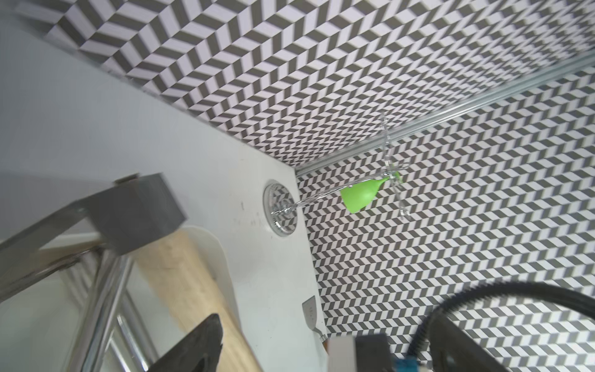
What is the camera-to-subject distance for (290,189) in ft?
2.604

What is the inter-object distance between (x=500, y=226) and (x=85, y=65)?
3.138 ft

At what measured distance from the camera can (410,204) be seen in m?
0.722

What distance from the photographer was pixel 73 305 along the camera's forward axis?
0.212 metres

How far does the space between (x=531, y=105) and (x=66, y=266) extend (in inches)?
39.68

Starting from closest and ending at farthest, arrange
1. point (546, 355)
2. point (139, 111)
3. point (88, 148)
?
point (88, 148), point (139, 111), point (546, 355)

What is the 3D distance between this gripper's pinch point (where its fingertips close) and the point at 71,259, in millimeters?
257

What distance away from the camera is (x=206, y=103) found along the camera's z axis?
42.2cm

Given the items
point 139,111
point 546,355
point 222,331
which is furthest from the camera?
point 546,355

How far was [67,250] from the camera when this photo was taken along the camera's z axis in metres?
0.187

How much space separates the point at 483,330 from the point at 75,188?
0.931 metres

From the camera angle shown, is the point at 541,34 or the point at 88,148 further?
the point at 541,34

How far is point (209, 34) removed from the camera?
0.306m

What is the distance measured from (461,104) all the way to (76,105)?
2.896 feet

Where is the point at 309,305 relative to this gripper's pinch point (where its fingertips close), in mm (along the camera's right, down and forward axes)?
(-11, 290, 611)

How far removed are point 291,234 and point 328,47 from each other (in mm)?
518

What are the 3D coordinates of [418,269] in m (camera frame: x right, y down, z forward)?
(0.353, 0.223, 0.701)

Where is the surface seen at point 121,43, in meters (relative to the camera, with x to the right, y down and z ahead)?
(-0.264, -0.199, 0.287)

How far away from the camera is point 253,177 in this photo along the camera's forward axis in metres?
0.583

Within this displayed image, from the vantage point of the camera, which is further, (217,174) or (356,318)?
(356,318)

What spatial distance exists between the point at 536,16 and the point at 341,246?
72.4cm

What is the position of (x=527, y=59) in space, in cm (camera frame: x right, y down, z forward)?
(53.5, -33.0, 52.0)

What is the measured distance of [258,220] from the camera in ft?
1.835

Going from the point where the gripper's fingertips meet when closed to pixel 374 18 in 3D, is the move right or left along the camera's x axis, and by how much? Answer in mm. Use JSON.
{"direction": "right", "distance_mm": 100}

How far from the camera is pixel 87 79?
28.8 cm

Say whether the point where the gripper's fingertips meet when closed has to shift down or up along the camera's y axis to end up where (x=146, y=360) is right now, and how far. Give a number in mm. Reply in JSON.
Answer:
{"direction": "down", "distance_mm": 118}
